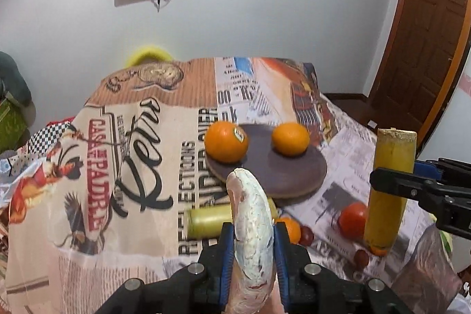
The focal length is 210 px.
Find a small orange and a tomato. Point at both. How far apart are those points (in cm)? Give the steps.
Small orange: at (225, 141), depth: about 28.9 cm
Tomato: at (351, 222), depth: about 24.9 cm
Gap in the image plane: about 19.7 cm
Depth gap = 28.9 - 24.9 = 4.0 cm
Total distance = sqrt(gap in the image plane^2 + depth gap^2) = sqrt(19.7^2 + 4.0^2) = 20.1 cm
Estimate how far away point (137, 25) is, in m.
0.836
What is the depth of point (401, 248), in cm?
25.2
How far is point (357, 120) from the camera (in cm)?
173.6
